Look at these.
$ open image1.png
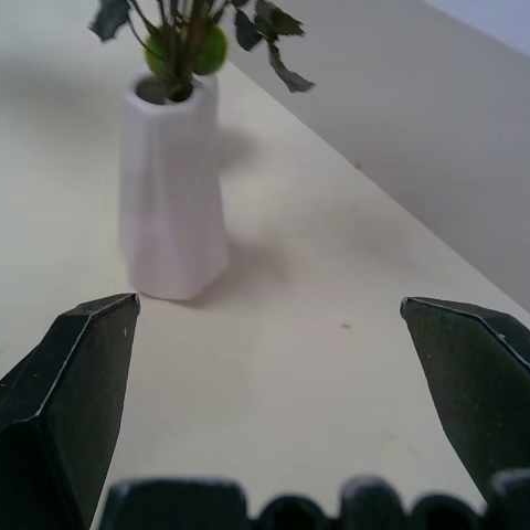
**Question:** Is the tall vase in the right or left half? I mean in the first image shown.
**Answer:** left

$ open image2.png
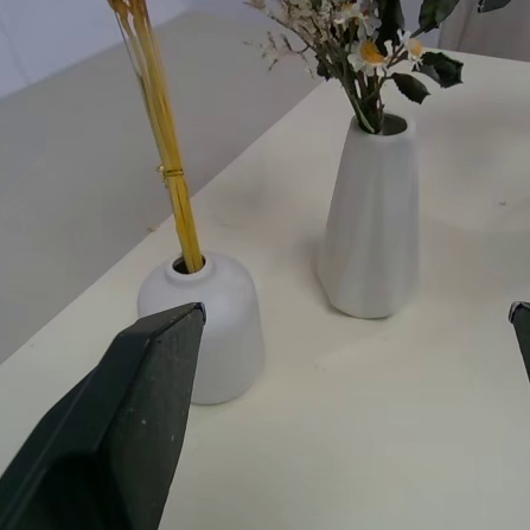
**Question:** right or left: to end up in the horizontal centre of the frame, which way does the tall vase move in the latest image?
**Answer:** left

